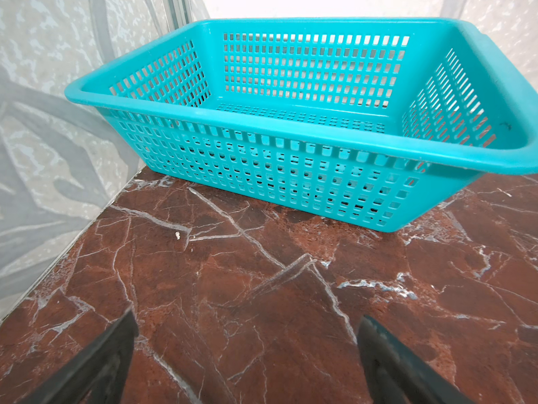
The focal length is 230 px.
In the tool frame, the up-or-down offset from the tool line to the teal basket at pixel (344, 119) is 3 cm up.
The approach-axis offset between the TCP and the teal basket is 28 cm.
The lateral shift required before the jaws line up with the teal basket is 15 cm to the right.
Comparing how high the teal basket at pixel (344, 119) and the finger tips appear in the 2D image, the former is higher.
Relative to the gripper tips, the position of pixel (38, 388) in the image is lower.
